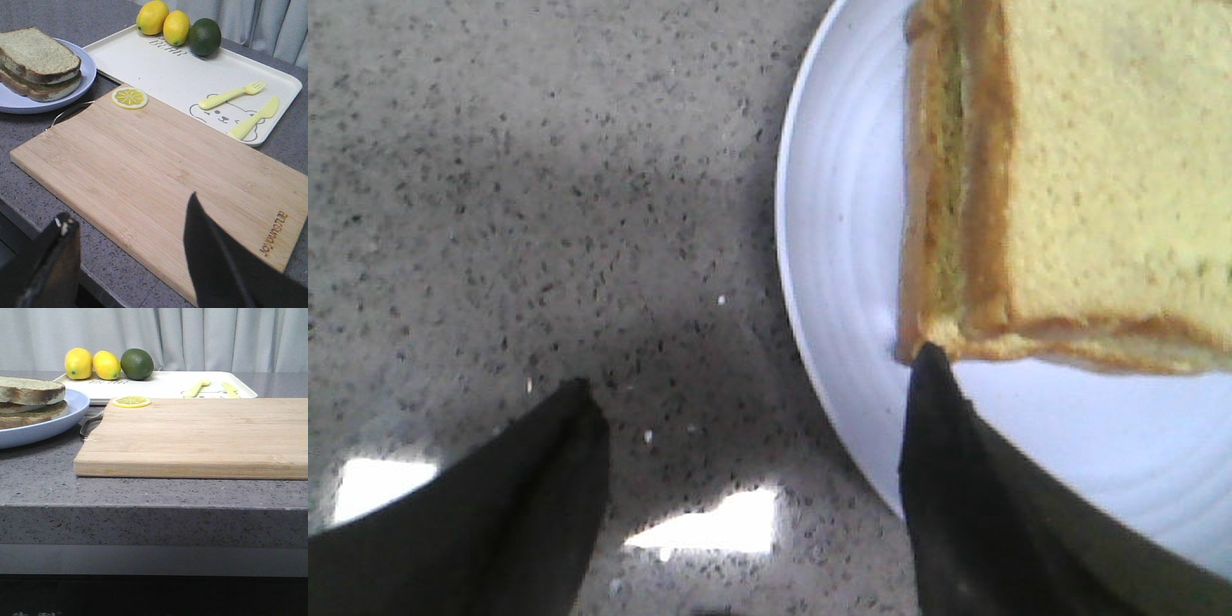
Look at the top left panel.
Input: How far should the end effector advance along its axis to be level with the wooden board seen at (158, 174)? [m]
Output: Looks like 0.262 m.
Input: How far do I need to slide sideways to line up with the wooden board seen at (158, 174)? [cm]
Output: Best guess: 3.8 cm to the right.
